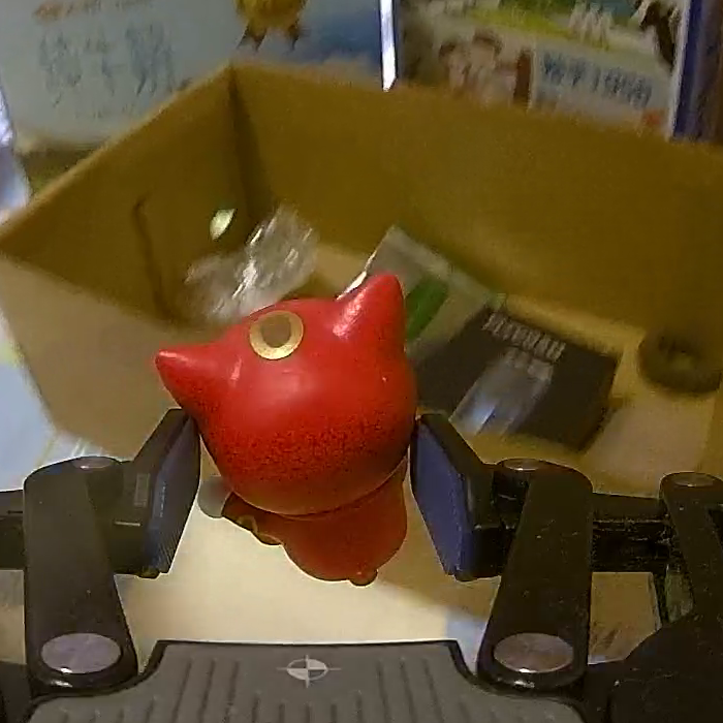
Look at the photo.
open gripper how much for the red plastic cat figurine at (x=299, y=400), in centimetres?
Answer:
Around 3.6cm across.
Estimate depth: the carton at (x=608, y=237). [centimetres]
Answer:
Somewhere near 39.7cm.
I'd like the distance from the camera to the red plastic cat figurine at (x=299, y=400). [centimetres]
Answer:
That's 12.5cm.
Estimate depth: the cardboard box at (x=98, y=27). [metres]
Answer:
0.476m from the camera.
